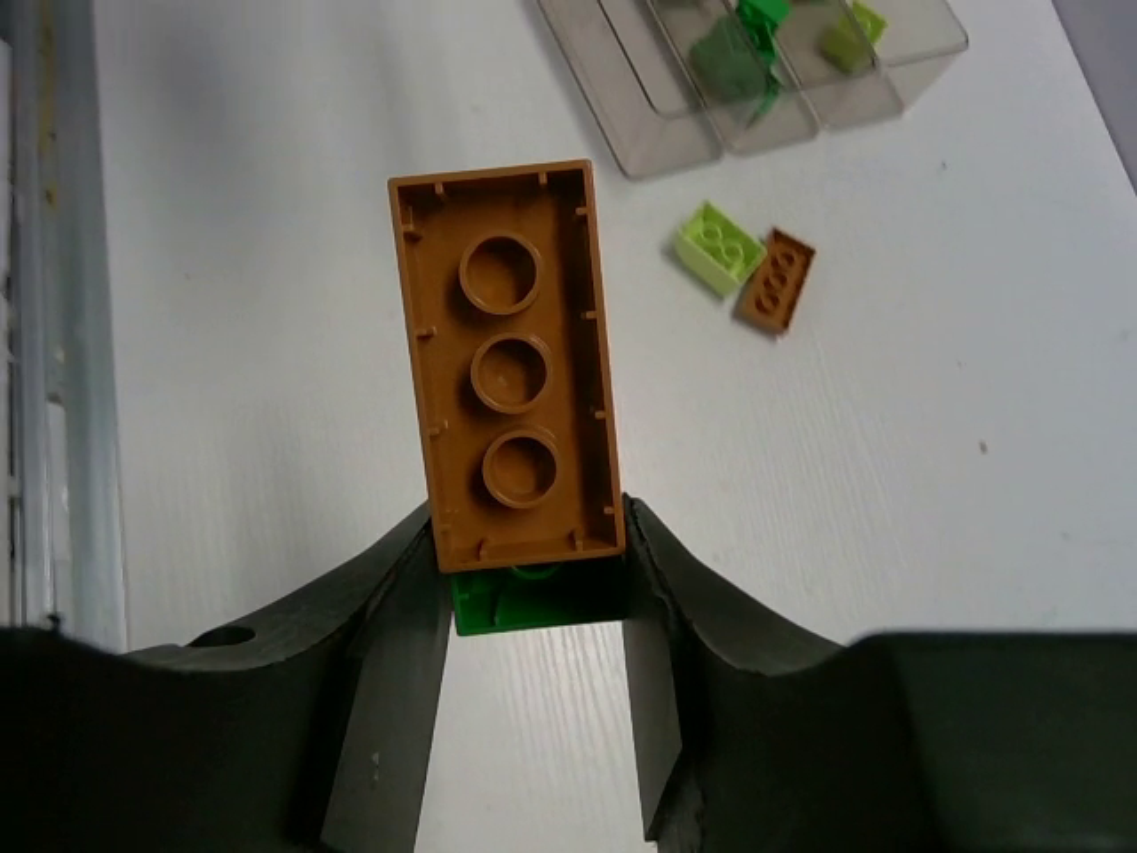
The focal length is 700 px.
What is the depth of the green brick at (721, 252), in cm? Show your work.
Real size ≈ 4.9 cm
Edge pixels: (686, 222), (749, 277)
Size in the image = √((749 − 686)² + (277 − 222)²) = 84 px
Distance = focal length × real size ÷ size in the image = 700 × 4.9 ÷ 84 = 40.8 cm
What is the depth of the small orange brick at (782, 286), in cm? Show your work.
Real size ≈ 3.0 cm
Edge pixels: (756, 273), (800, 295)
Size in the image = √((800 − 756)² + (295 − 273)²) = 49 px
Distance = focal length × real size ÷ size in the image = 700 × 3.0 ÷ 49 = 42.9 cm
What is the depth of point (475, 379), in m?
0.118
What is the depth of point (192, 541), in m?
0.324
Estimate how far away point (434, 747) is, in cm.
32.2
